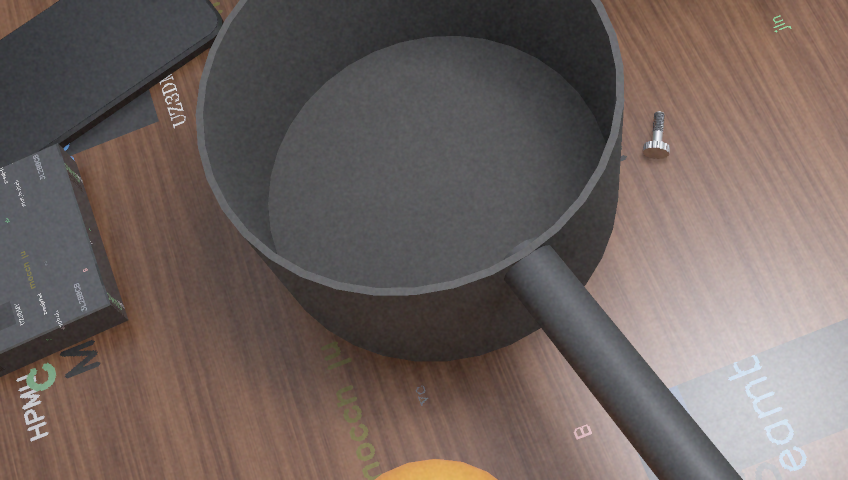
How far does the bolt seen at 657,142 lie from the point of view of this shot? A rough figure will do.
~22 in
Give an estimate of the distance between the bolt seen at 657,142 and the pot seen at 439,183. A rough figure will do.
~4 in
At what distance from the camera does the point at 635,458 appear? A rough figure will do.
~20 in
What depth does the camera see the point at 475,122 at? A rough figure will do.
~23 in
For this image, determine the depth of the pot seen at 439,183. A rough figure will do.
~23 in
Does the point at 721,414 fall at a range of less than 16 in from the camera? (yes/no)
no
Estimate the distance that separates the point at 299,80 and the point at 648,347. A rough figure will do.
~8 in
